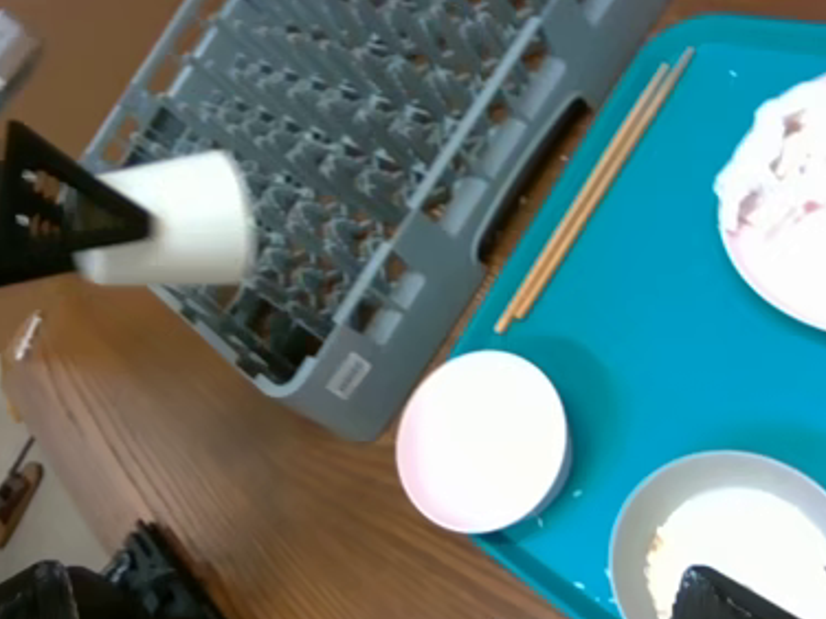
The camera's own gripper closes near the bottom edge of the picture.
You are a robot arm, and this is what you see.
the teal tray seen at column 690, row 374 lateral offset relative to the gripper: 200 millimeters to the right.
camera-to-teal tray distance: 448 millimeters.
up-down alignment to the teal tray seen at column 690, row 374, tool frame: 134 millimeters down.
